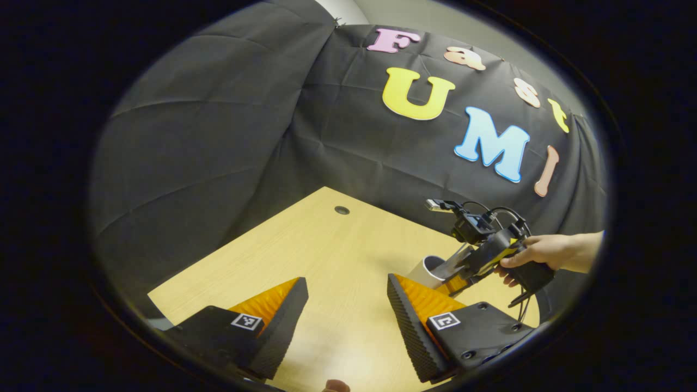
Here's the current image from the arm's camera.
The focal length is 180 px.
Estimate the true distance between point column 209, row 190 and point column 274, row 293. In mm, please.
roughly 747 millimeters

What's the spatial distance between point column 365, row 80 and point column 274, row 132, in mm?
Just about 629 millimeters.

the depth at point column 436, row 174, in mm?
Somewhere near 781 millimeters.

Is point column 209, row 190 nearer to the camera than point column 323, row 242, or the other way round?
Point column 323, row 242, it seems.

depth from camera for point column 479, row 276
In mm, please.
219 millimeters or so.

